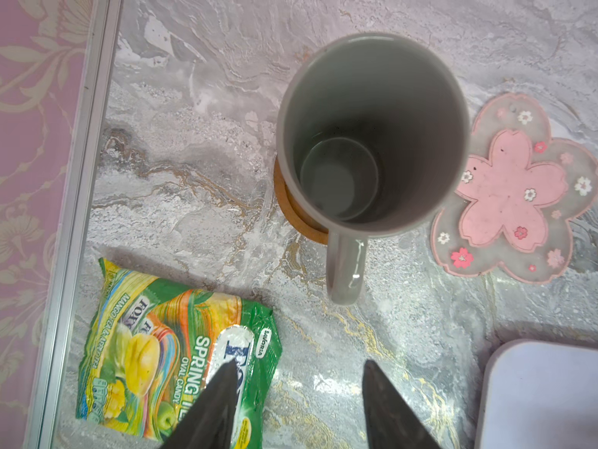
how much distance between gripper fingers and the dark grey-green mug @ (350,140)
Around 6.9in
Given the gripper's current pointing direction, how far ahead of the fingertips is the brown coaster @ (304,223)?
Around 5.3in
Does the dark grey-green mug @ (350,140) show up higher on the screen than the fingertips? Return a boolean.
True
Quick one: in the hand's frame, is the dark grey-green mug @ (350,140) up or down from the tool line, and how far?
Up: 2.0in
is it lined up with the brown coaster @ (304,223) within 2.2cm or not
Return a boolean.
True
